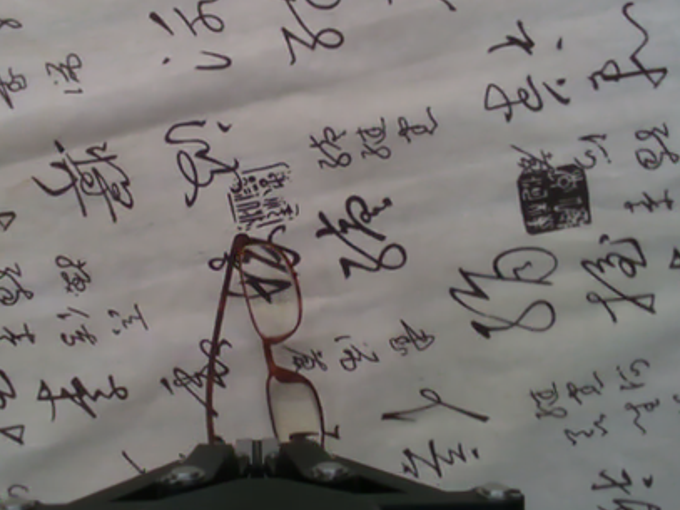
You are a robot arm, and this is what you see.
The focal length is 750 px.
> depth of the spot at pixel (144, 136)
34.2 cm
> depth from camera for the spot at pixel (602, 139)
35.5 cm
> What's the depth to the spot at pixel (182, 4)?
33.3 cm
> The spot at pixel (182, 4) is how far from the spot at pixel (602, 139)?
19.9 cm
